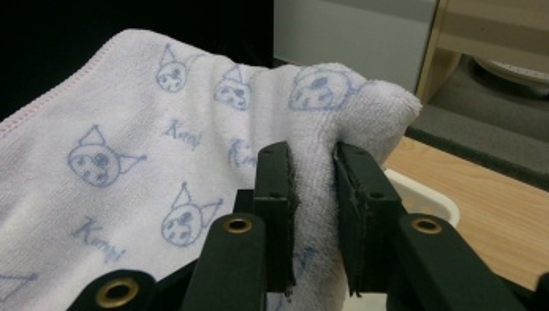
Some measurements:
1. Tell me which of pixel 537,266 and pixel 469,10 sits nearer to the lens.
pixel 537,266
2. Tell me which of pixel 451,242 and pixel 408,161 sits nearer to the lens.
pixel 451,242
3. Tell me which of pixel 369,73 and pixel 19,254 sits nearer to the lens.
pixel 19,254
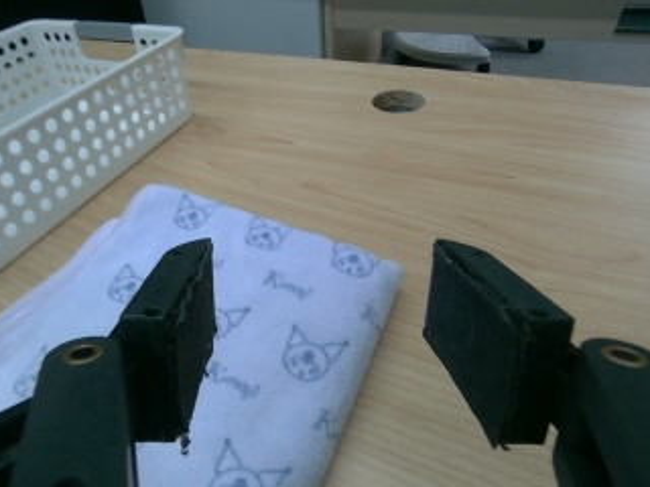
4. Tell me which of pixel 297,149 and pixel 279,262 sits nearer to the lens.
pixel 279,262
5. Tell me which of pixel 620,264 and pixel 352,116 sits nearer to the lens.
pixel 620,264
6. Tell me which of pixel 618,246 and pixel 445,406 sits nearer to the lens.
pixel 445,406
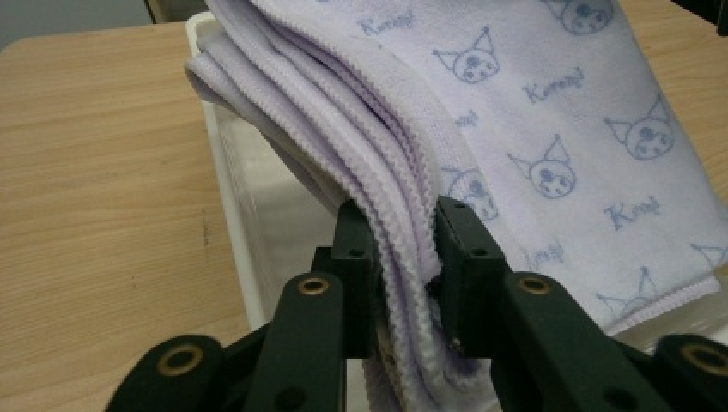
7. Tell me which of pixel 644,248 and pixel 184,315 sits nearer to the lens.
pixel 644,248
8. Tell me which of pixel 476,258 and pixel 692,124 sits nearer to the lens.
pixel 476,258
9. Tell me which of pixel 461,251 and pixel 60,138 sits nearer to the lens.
pixel 461,251
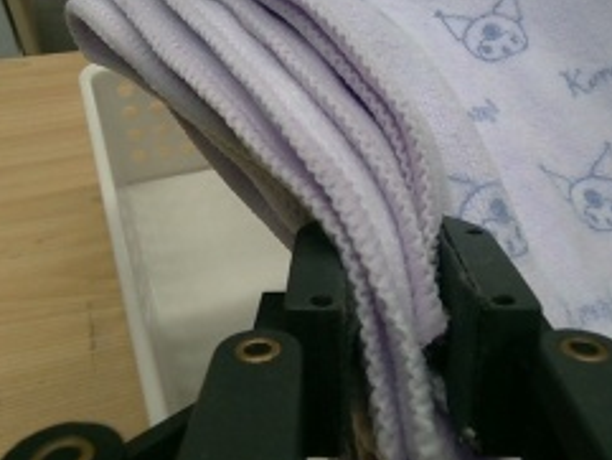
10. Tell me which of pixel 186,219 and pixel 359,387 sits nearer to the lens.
pixel 359,387
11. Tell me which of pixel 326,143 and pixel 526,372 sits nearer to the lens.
pixel 526,372
